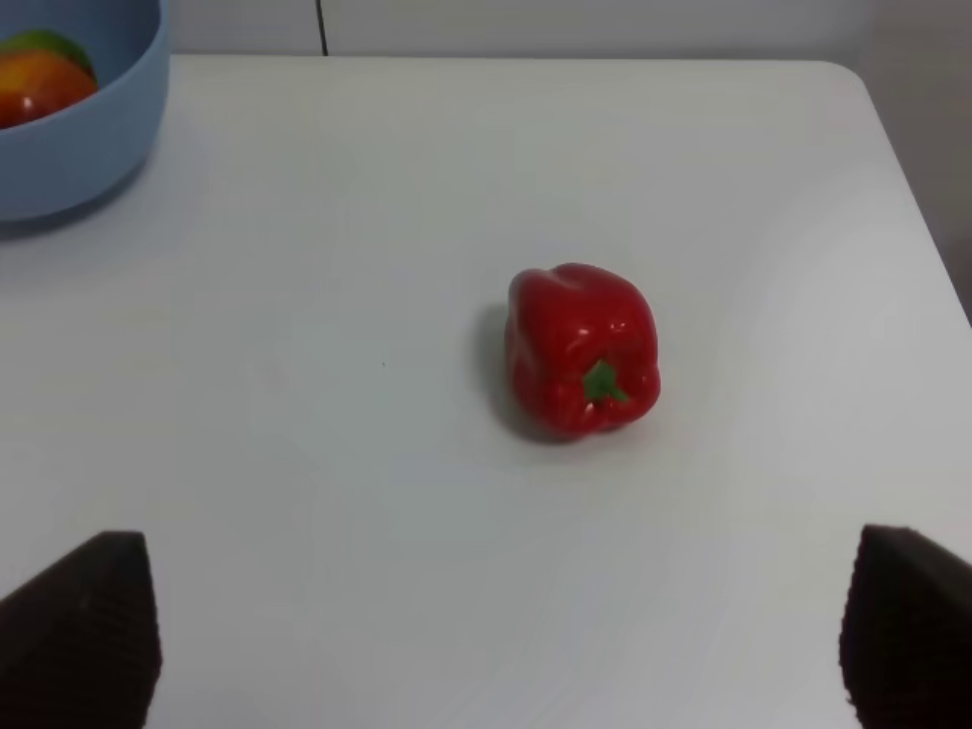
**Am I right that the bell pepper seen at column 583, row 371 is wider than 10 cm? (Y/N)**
N

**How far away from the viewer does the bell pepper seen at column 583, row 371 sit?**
It's 42.5 cm away.

